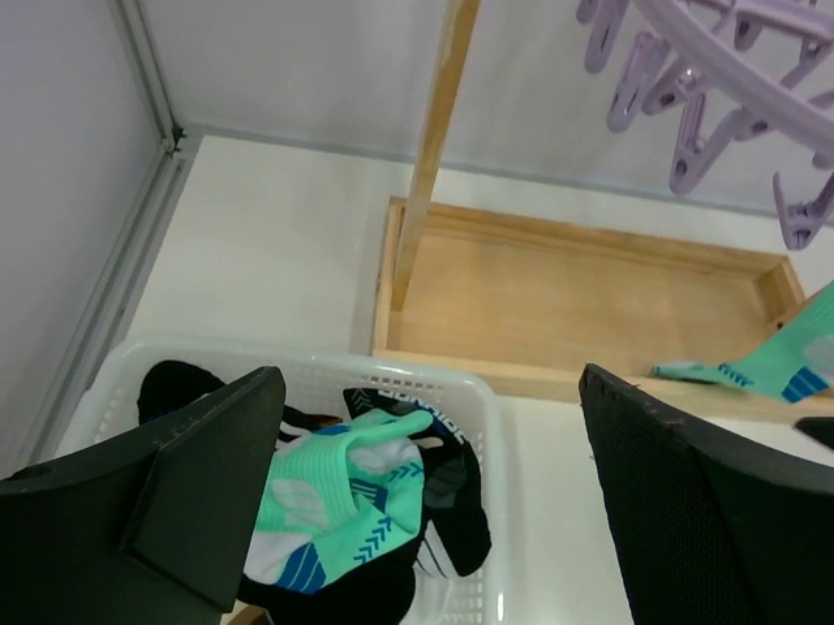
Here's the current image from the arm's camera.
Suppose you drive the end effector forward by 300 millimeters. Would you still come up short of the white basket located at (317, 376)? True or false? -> false
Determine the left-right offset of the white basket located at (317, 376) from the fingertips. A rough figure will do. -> 0.10 meters left.
